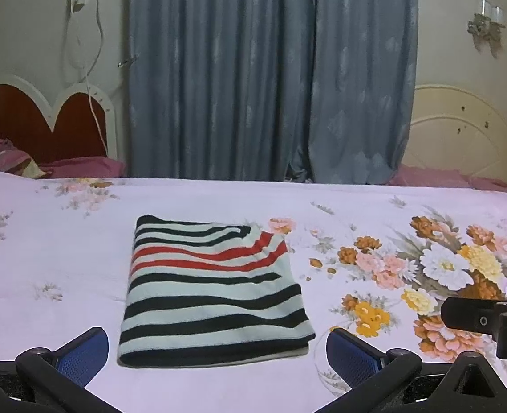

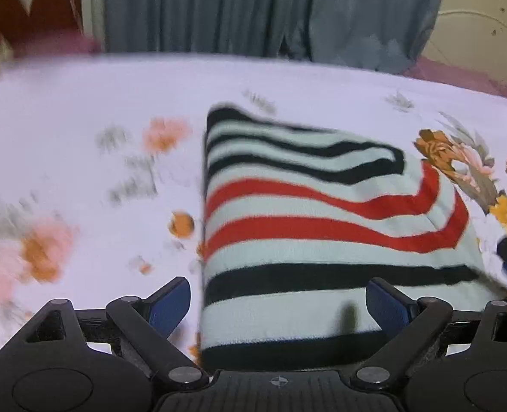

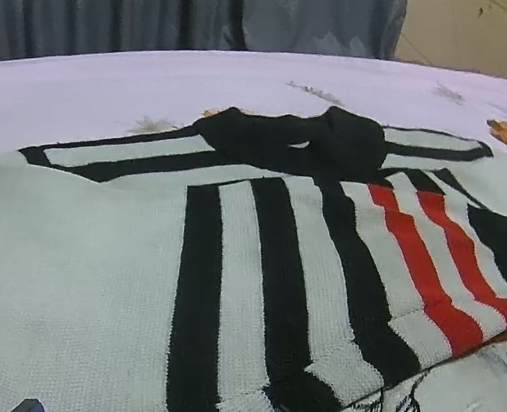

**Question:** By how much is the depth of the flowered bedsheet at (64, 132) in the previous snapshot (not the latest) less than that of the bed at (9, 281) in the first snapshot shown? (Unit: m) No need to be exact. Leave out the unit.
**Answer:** 0.07

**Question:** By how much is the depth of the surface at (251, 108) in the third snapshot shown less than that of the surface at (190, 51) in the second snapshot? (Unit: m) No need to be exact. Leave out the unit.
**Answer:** 0.98

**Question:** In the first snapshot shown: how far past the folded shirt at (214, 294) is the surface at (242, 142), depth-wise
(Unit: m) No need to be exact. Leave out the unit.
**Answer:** 1.41

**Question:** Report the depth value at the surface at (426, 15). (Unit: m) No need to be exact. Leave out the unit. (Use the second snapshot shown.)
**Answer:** 1.17

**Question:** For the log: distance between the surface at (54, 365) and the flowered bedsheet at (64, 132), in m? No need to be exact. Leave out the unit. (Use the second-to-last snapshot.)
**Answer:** 0.35

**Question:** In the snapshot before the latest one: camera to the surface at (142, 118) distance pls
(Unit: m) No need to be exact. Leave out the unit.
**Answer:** 0.36

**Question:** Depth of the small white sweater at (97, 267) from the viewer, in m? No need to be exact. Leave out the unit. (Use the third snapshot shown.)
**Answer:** 0.19

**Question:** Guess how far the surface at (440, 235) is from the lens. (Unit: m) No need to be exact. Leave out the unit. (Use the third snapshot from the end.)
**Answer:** 0.66

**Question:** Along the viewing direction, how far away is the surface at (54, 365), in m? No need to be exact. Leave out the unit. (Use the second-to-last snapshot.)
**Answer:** 0.06

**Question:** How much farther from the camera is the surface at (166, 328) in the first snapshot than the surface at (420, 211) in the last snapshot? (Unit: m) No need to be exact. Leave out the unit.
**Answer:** 0.08

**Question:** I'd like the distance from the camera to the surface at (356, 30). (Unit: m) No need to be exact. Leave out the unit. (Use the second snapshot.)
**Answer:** 1.28

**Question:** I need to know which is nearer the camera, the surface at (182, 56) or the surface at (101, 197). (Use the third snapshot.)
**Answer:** surface at (101, 197)

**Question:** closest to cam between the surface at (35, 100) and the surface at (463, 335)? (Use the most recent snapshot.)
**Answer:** surface at (463, 335)

